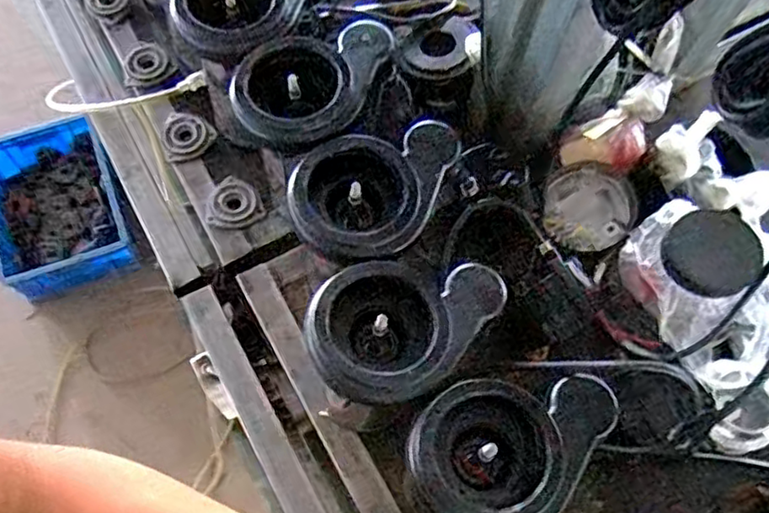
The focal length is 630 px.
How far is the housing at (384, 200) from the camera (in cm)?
57.3
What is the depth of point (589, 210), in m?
0.733
